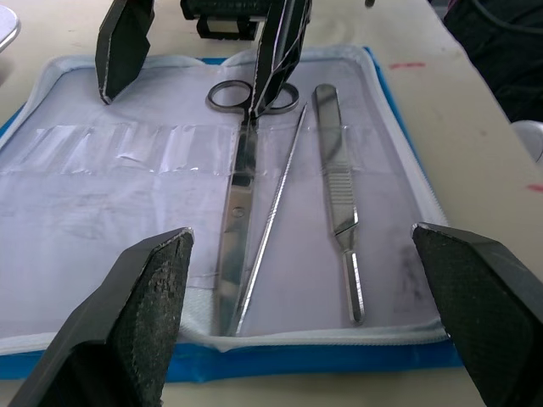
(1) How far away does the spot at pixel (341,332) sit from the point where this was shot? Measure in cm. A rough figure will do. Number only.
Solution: 8
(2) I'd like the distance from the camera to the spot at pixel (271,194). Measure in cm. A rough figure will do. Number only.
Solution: 12
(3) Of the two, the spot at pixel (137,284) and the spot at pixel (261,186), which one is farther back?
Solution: spot at pixel (261,186)
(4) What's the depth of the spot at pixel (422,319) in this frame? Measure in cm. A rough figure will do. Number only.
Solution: 9
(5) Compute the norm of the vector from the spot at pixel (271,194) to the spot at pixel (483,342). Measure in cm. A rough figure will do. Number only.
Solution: 8
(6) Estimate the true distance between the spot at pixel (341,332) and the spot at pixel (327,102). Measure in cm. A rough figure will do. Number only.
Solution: 11
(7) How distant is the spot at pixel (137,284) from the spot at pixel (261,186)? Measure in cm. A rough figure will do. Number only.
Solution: 7
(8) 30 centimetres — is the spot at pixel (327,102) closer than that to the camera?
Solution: yes
